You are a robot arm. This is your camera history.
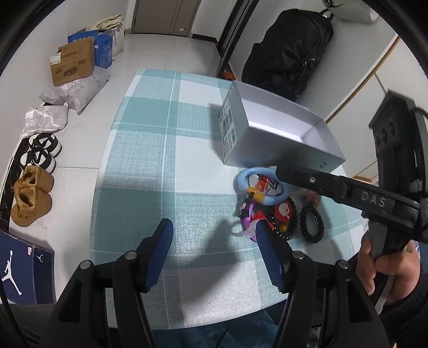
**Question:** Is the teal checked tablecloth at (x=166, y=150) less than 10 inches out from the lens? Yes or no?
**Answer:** Yes

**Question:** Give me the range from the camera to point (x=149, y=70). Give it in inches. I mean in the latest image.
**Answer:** 9.7 inches

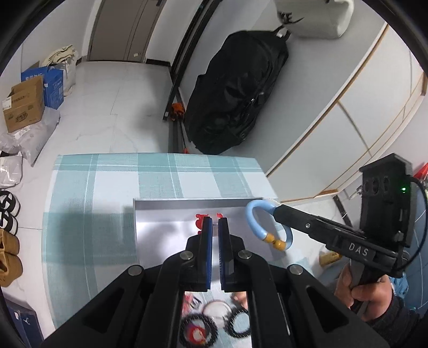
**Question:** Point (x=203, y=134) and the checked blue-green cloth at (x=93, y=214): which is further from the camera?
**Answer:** Point (x=203, y=134)

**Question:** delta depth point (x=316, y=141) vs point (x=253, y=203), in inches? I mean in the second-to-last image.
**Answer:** 3.7 inches

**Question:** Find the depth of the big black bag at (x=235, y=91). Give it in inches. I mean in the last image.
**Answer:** 15.3 inches

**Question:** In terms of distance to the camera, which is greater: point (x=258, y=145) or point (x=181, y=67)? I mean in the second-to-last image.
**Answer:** Point (x=181, y=67)

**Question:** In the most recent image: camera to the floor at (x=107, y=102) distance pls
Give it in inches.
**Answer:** 37.0 inches

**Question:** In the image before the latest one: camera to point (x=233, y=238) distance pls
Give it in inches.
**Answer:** 6.0 inches

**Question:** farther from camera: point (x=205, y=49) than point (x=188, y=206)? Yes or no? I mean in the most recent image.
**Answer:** Yes

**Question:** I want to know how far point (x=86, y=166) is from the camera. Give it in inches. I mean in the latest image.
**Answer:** 8.3 inches

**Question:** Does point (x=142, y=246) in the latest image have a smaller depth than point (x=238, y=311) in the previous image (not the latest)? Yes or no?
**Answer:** No

